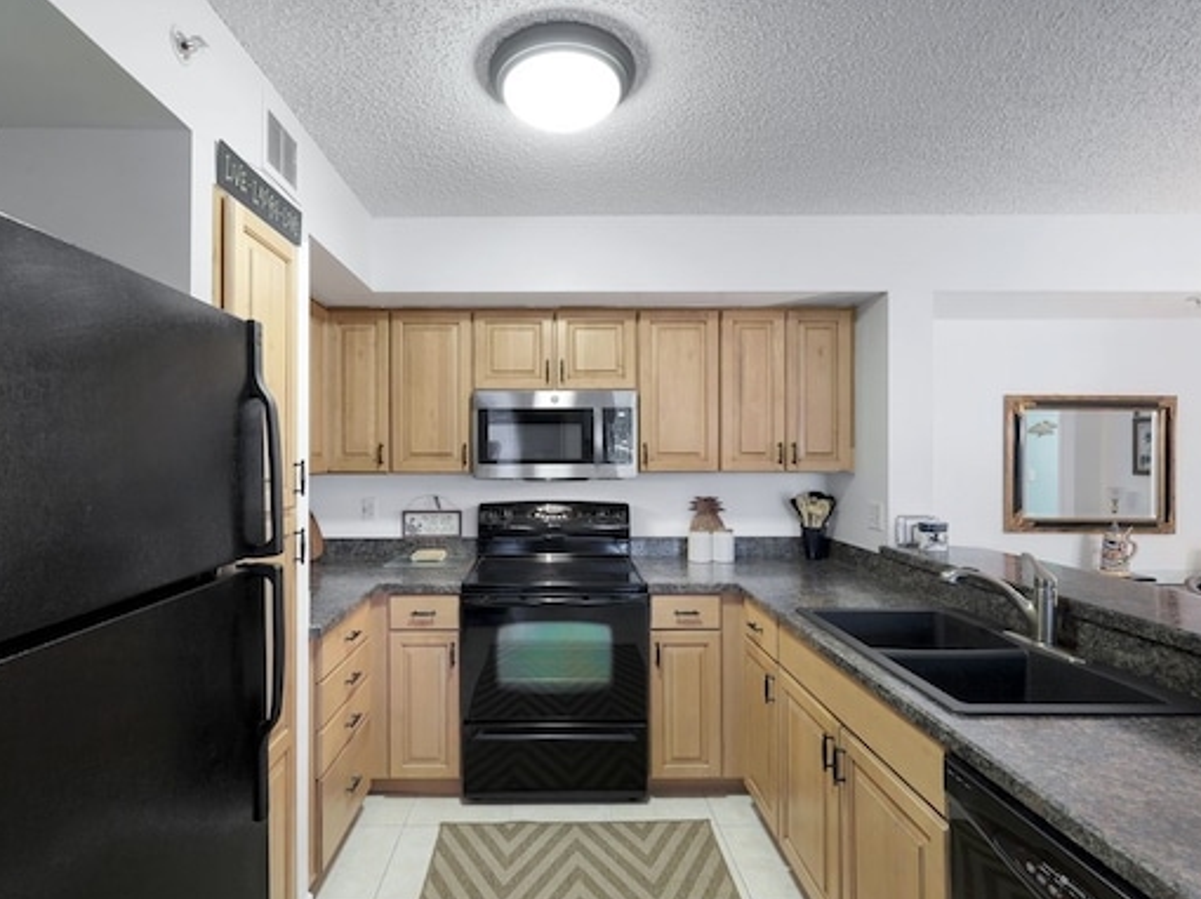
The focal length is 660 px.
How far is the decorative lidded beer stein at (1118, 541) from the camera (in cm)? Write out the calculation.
Edge pixels: (1116, 497), (1102, 571)
Actual size ≈ 37.4 cm
Size in pixels = sqrt((1116 - 1102)^2 + (571 - 497)^2) = 75 px
Distance from the camera = focal length * actual size / size in pixels = 660 * 37.4 / 75 = 329.1 cm
